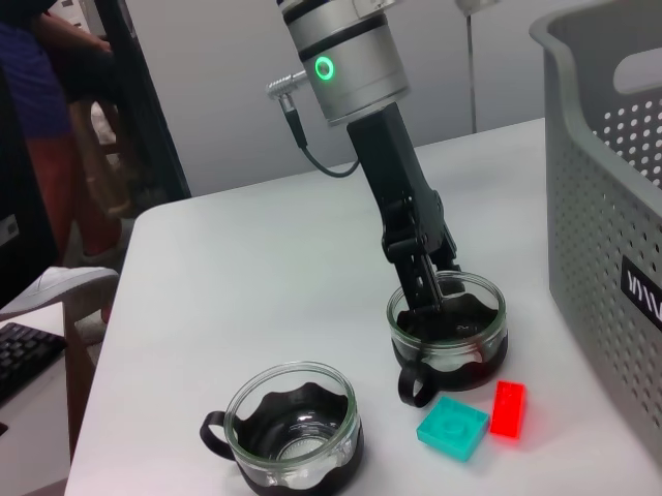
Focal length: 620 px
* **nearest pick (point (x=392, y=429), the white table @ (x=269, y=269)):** point (x=392, y=429)
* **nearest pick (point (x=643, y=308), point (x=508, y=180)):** point (x=643, y=308)
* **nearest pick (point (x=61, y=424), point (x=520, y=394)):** point (x=520, y=394)
